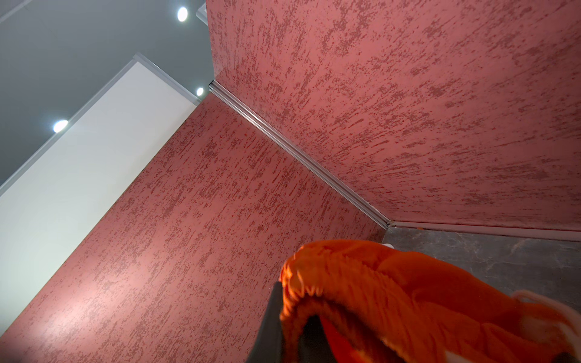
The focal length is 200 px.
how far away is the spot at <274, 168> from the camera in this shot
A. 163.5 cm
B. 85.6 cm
B

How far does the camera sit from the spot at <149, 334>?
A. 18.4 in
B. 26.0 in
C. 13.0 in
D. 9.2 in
B

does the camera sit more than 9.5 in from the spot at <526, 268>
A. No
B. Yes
B

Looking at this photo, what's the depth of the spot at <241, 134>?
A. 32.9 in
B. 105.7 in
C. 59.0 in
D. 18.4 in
A

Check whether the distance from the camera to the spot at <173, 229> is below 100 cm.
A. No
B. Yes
B

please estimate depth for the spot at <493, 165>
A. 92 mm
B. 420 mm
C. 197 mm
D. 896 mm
B

